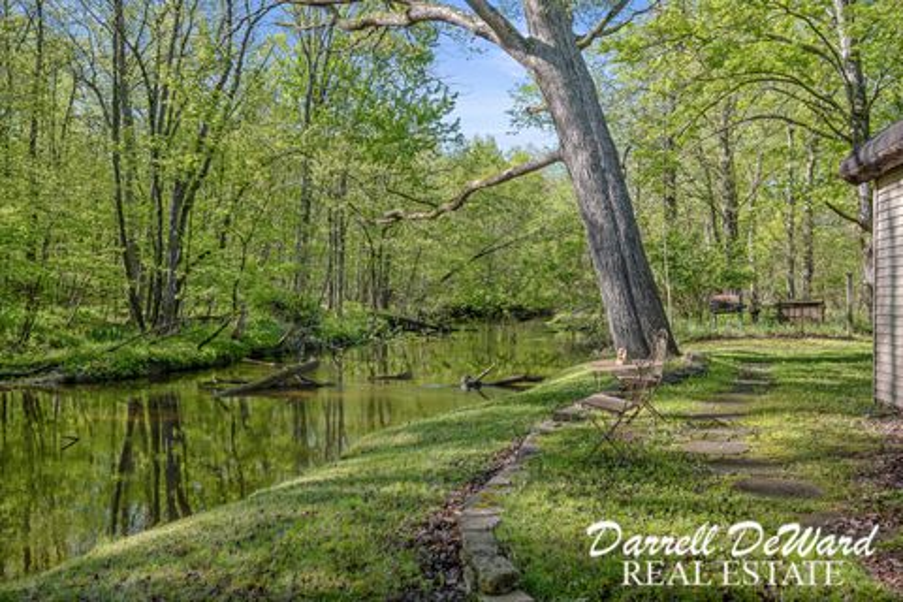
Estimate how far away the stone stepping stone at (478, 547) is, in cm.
393.5
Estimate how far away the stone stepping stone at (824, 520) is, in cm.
410.2
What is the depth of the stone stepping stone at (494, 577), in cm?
348.4
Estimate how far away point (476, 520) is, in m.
4.389
